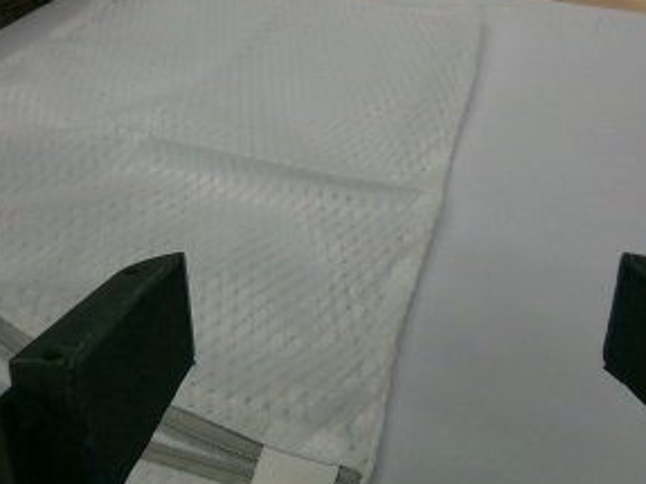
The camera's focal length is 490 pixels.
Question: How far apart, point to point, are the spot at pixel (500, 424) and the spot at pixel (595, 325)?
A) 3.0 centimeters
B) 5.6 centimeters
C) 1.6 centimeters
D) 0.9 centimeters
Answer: B

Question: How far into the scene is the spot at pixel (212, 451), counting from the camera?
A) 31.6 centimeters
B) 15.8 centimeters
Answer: B

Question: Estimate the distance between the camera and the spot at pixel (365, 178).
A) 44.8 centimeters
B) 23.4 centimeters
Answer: B

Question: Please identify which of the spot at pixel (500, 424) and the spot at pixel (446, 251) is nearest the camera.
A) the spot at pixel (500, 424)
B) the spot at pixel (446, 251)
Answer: A

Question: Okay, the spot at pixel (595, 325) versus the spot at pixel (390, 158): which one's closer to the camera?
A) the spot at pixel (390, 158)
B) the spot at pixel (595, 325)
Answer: B

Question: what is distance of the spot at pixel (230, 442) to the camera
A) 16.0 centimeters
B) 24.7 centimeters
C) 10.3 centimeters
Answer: A

